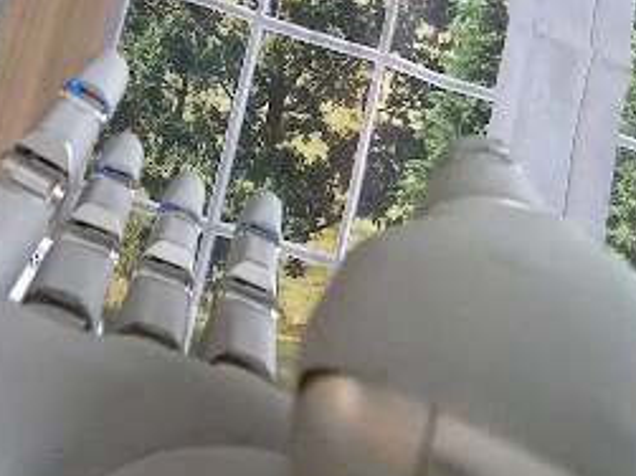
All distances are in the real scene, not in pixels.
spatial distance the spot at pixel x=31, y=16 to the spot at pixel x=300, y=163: 31.5 centimetres.
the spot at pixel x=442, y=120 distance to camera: 62.9 centimetres.
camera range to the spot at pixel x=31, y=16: 30.1 centimetres.
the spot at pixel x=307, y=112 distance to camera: 58.0 centimetres.
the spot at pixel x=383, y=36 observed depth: 60.9 centimetres.
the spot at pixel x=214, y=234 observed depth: 54.4 centimetres.
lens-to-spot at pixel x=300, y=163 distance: 57.5 centimetres.
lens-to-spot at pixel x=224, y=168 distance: 54.9 centimetres.
